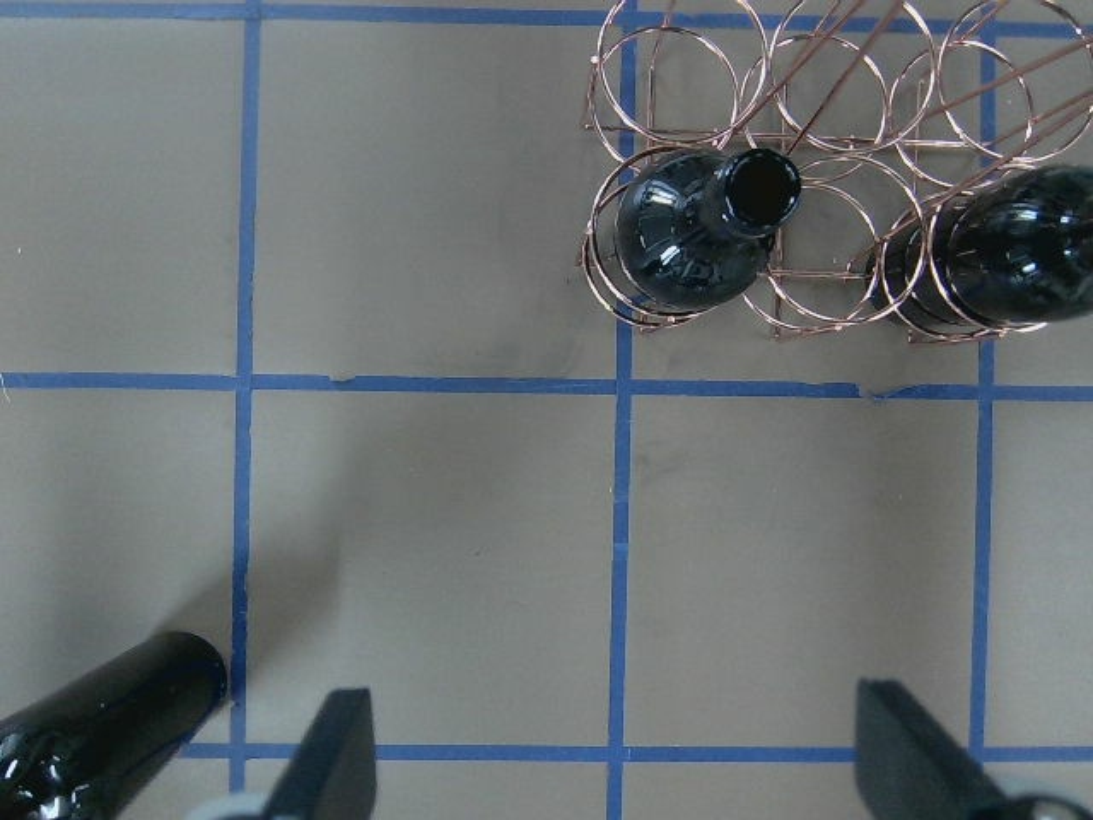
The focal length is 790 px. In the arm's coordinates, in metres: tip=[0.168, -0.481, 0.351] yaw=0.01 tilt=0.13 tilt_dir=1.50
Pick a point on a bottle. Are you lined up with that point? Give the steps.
Bottle: pixel (701, 217)
Going straight down, the gripper lands at: (566, 521)
Gap right in the picture ~ 0.048 m
Gap up in the picture ~ 0.137 m
Picture right, in the arm's axes = (cos(yaw), sin(yaw)) = (cos(0.01), sin(0.01)) = (1.000, 0.010)
Picture up, in the arm's axes = (-sin(yaw), cos(yaw)) = (-0.010, 1.000)
Move = gap right * picture right + gap up * picture up = 0.048 * (1.000, 0.010) + 0.137 * (-0.010, 1.000) = (0.047, 0.137) m
New position = tip + move = (0.168, -0.481) + (0.047, 0.137) = (0.215, -0.344) m
Length of the move = sqrt(0.047**2 + 0.137**2) = 0.145 m
Lined up (within 0.02 m)? 0.145 >= 0.02, so no
